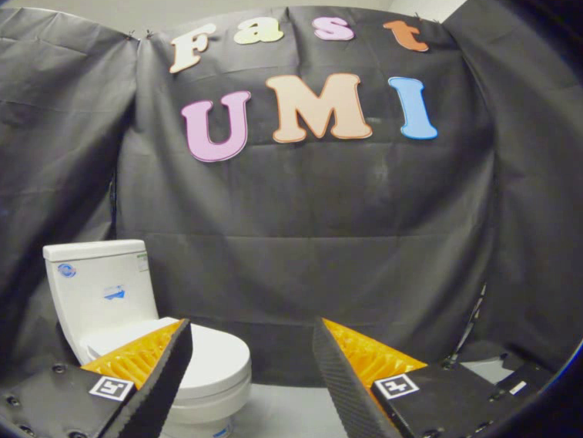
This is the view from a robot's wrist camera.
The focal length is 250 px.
Find the tall white rectangular tank. Give the pixel, then the depth in centimeters.
[98, 286], 57.8 cm
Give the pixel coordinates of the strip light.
not in view
If you stretched a string from the black cloth wall seen at [299, 232] straight to point [433, 294], how long would it be? (in centimeters)
59.8 cm
Along the viewing direction, how far away is point [190, 180]? (in centimeters)
89.9 cm
Judging from the image, how far is point [75, 286] from point [178, 149]? (in centimeters)
69.1 cm
